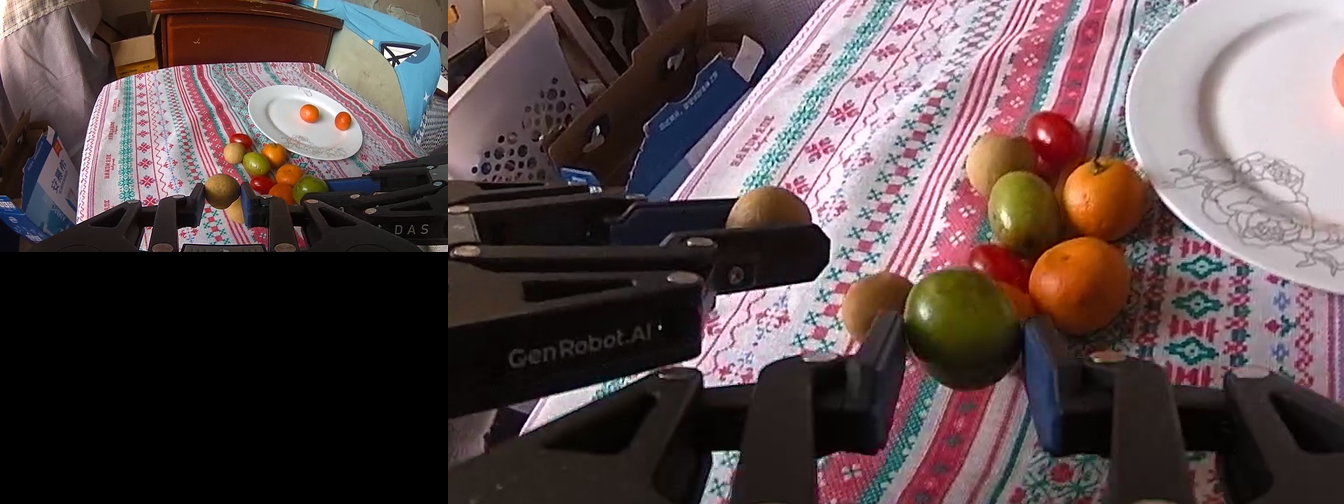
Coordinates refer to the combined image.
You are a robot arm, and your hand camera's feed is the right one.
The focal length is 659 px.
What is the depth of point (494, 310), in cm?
10.3
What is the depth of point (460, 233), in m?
0.144
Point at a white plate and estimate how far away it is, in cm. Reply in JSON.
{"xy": [1234, 92], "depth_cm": 26.7}
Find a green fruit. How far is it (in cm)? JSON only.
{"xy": [961, 326], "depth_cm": 14.0}
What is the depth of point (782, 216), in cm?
20.3
